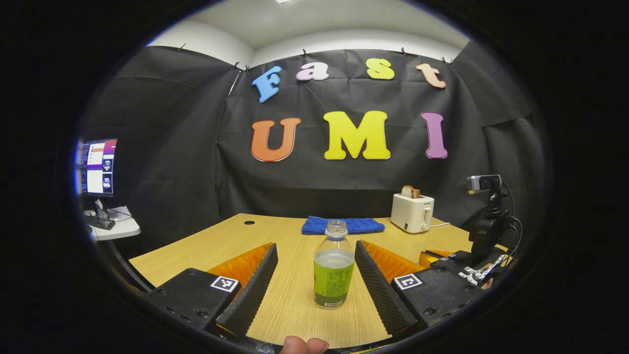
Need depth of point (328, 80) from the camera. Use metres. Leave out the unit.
0.767
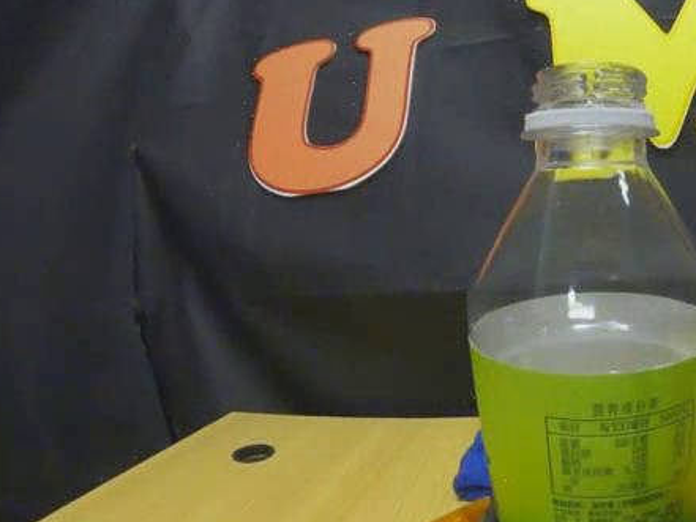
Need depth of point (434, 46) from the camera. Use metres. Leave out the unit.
0.617
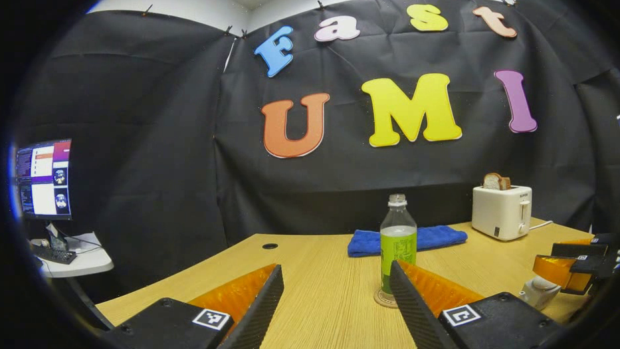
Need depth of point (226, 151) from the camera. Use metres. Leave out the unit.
0.894
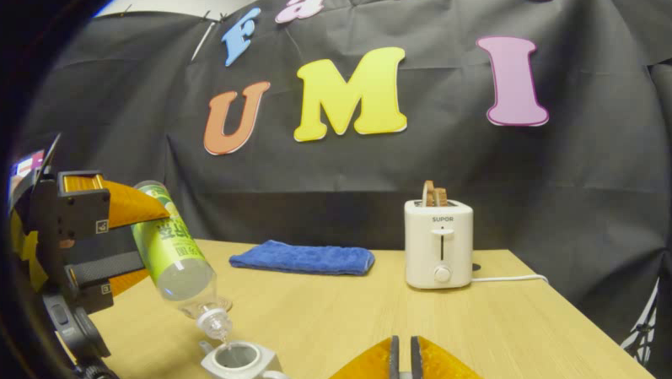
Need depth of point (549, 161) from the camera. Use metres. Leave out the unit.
0.501
